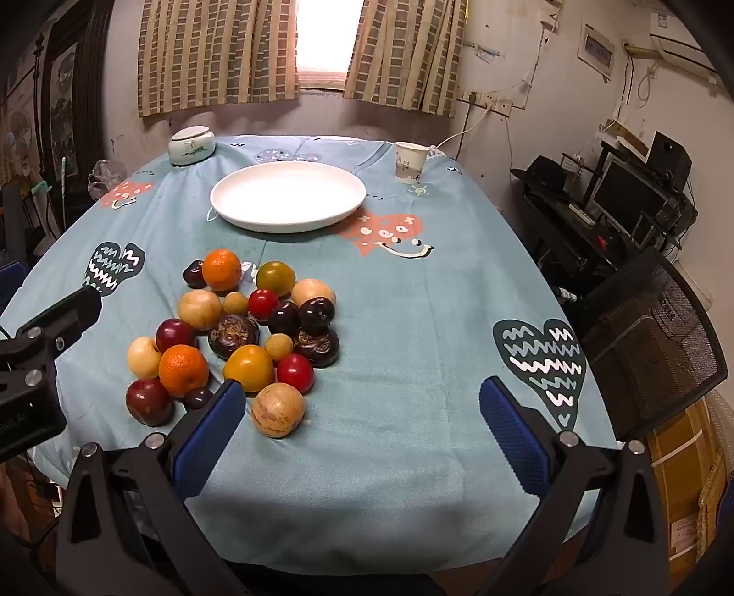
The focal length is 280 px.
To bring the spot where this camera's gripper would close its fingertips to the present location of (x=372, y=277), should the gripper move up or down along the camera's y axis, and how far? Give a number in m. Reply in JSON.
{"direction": "up", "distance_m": 0.063}

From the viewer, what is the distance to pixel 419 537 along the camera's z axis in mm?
141

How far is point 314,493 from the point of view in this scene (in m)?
0.161

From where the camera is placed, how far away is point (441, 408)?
22.3cm

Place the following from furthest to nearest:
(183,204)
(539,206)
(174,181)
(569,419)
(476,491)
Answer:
(539,206), (174,181), (183,204), (569,419), (476,491)

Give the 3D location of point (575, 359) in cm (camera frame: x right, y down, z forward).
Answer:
(26.0, 7.4, 26.9)

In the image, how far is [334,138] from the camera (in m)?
0.739

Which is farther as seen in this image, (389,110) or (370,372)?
(389,110)

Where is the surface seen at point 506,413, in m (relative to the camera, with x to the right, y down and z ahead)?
(0.050, 0.040, 0.084)

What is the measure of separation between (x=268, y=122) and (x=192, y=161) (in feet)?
2.278

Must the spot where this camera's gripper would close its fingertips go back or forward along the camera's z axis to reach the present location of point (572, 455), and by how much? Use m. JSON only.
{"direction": "back", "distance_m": 0.076}

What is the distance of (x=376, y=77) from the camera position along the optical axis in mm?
872

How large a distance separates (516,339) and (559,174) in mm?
1133

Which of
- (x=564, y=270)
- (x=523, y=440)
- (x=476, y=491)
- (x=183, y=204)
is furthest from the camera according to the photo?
(x=564, y=270)

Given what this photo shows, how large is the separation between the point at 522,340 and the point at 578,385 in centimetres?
9.1

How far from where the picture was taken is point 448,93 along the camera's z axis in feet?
2.921

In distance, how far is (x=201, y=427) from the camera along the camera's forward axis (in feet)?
0.233

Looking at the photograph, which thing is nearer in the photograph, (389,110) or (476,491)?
(476,491)

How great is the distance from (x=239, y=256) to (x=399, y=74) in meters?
0.989

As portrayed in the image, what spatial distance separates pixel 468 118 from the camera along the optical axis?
1051mm

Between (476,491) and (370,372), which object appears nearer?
(476,491)

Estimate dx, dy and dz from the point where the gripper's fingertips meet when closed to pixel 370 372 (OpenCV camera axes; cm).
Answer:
(0.5, 2.8, 11.4)

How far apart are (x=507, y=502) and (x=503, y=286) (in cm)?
27.0

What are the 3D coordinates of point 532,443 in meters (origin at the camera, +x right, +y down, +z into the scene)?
(0.050, 0.043, 0.065)

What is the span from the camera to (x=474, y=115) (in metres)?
1.038

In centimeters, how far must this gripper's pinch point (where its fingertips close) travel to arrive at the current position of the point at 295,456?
10.7

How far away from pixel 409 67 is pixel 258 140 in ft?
2.122
